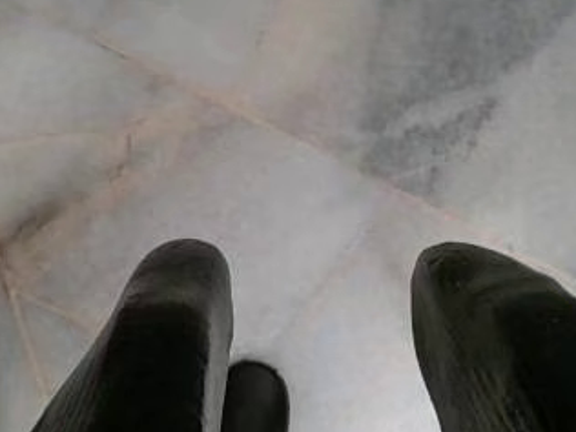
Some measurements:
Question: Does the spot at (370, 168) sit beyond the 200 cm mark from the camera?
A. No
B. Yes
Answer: A

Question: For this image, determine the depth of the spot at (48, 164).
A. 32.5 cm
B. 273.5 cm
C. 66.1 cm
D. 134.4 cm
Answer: C

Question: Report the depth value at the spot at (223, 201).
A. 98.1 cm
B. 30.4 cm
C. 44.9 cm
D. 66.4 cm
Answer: D

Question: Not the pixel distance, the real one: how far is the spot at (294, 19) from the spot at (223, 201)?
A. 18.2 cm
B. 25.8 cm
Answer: A

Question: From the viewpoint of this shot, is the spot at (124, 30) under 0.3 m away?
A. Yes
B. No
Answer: B

